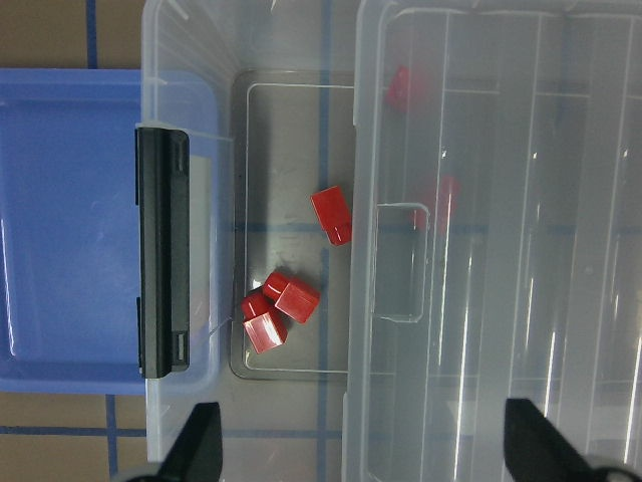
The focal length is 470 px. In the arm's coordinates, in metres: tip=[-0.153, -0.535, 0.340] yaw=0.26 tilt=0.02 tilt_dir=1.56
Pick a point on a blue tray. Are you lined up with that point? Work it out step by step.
Blue tray: pixel (67, 210)
Spot straight below the gripper: (336, 267)
Gap right in the picture ≈ -0.283 m
Gap up in the picture ≈ 0.068 m
Picture right, in the arm's axes = (cos(yaw), sin(yaw)) = (cos(0.26), sin(0.26)) = (0.966, 0.257)
Picture up, in the arm's axes = (-sin(yaw), cos(yaw)) = (-0.257, 0.966)
Move = gap right * picture right + gap up * picture up = -0.283 * (0.966, 0.257) + 0.068 * (-0.257, 0.966) = (-0.291, -0.007) m
Goal = tip + move = (-0.153, -0.535) + (-0.291, -0.007) = (-0.444, -0.542) m
Distance to move = sqrt((-0.291)^2 + (-0.007)^2) = 0.291 m
Lined up (within 0.02 m)? 0.291 >= 0.02, so no
